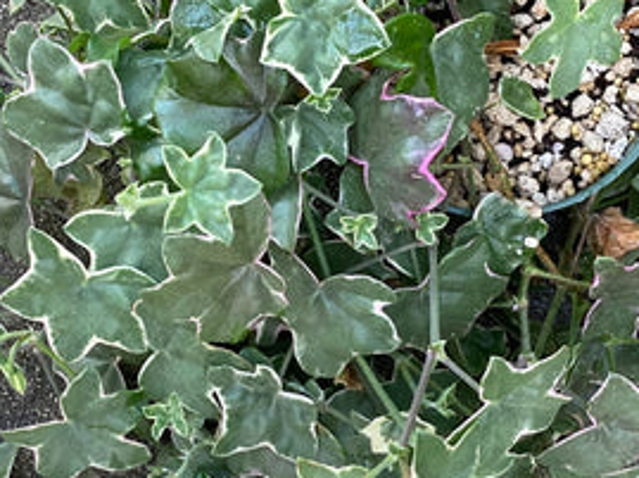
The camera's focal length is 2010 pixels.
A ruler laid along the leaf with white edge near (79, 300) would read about 4.7 cm.
